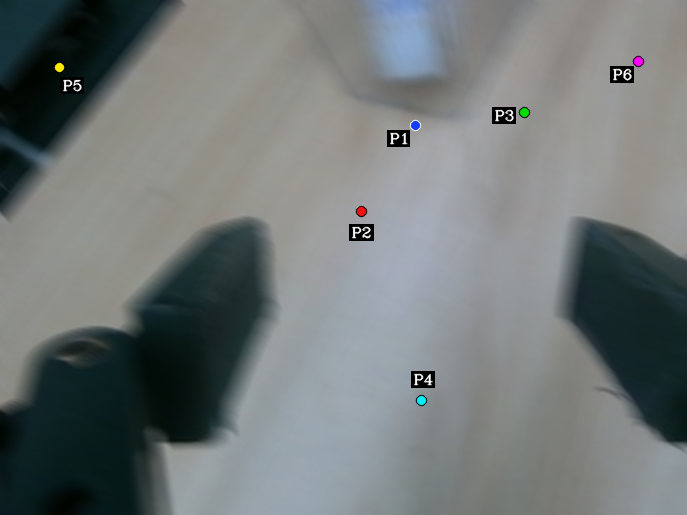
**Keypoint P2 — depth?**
244 mm

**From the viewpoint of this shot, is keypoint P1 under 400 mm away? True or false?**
True

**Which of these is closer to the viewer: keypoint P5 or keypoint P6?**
Keypoint P6

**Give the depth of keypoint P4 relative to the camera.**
193 mm

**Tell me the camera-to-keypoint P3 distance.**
230 mm

